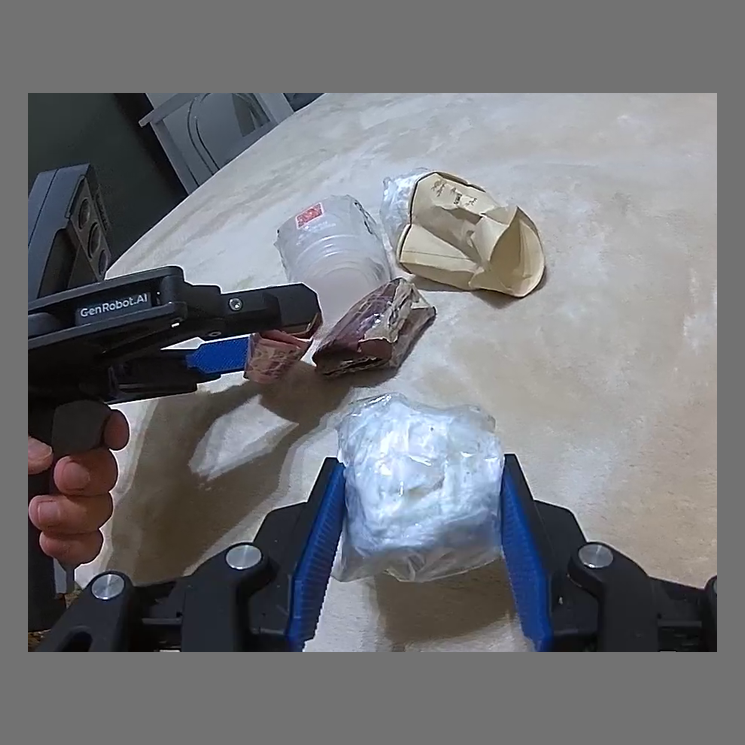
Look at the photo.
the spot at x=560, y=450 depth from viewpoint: 16.4 centimetres
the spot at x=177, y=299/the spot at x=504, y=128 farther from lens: the spot at x=504, y=128
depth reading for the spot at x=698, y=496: 12.5 centimetres
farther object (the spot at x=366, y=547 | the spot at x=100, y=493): the spot at x=100, y=493
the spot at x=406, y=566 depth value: 10.2 centimetres
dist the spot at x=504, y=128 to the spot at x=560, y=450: 35.8 centimetres
